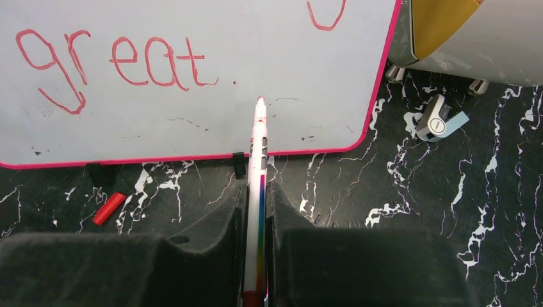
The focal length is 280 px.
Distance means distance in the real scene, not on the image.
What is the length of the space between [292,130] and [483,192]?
0.927 ft

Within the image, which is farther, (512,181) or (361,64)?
(512,181)

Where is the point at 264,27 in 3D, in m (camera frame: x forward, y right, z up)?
(0.245, -0.006, 0.114)

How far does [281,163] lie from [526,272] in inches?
13.43

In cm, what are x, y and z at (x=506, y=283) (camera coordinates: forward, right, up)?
(34.4, 29.4, -16.0)

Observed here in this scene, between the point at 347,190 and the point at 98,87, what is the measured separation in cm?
29.9

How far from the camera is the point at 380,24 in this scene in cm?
25.5

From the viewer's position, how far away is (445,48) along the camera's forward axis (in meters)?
0.277

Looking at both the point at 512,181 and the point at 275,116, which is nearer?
the point at 275,116

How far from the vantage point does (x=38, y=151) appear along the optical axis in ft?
0.953

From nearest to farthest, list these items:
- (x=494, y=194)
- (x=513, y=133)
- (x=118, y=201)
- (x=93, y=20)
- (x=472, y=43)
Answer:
1. (x=93, y=20)
2. (x=472, y=43)
3. (x=118, y=201)
4. (x=494, y=194)
5. (x=513, y=133)

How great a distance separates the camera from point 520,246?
1.177ft

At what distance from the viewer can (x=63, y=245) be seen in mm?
33

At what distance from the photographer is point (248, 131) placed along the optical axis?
0.309m

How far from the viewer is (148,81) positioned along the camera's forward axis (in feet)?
0.858

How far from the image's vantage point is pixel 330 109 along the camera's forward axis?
30.4cm

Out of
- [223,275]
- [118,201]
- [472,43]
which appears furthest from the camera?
[118,201]

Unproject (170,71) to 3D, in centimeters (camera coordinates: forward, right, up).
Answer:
(25.8, -9.5, 8.0)

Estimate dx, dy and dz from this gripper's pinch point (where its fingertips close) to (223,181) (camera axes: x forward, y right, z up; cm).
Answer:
(19.7, -5.3, -1.3)

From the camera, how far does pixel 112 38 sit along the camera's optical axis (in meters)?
0.235

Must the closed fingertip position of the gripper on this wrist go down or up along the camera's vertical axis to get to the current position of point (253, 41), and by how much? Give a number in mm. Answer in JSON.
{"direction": "up", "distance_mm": 122}

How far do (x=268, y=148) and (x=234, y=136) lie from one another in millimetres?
43

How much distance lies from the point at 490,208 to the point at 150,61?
1.472 feet

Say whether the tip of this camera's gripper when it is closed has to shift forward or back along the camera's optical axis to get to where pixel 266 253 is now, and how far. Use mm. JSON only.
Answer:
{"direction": "back", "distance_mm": 40}

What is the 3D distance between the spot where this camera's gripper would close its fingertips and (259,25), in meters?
0.163

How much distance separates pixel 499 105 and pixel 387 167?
213mm
